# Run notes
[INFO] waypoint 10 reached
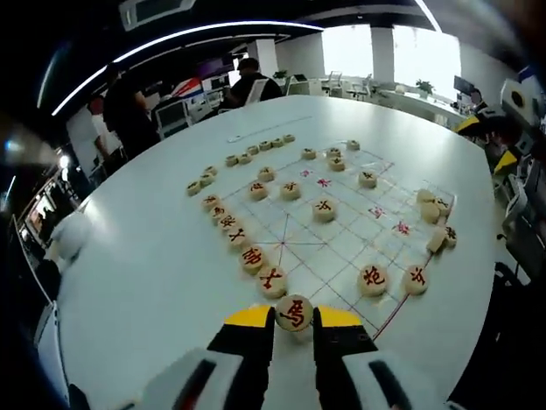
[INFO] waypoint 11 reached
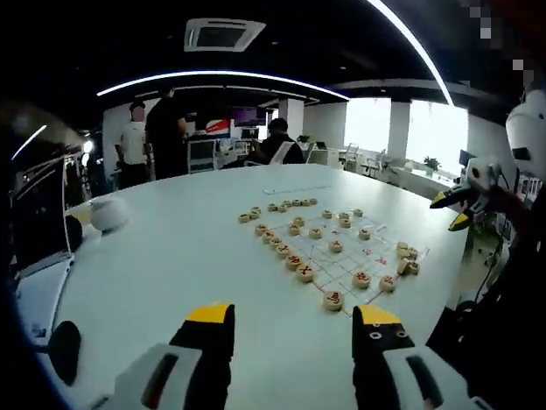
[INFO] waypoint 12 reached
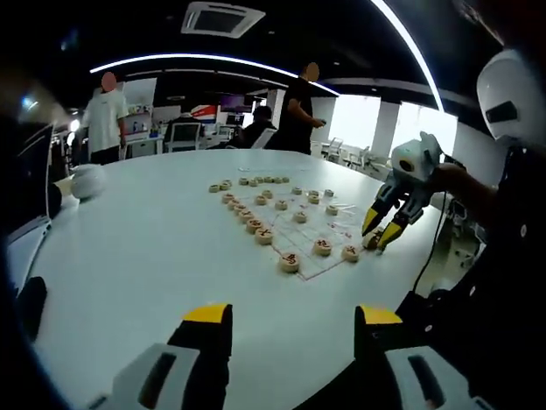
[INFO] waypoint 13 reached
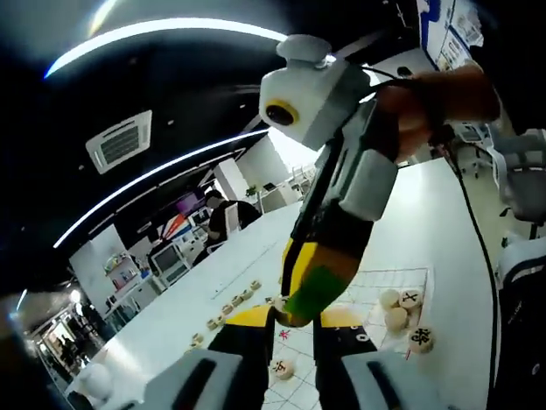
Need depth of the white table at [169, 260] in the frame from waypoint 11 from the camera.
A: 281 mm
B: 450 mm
A
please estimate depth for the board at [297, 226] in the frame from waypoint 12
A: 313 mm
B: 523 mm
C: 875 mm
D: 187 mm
A
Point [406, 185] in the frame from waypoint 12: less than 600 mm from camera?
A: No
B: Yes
B
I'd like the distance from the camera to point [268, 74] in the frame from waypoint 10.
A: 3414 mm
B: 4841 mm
B
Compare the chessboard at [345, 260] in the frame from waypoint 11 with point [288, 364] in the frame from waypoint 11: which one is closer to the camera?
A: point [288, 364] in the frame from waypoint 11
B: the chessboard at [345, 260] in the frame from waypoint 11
A
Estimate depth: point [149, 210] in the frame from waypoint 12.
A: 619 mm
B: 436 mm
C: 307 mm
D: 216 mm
C
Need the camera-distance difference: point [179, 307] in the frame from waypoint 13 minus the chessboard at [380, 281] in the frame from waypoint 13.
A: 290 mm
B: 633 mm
A
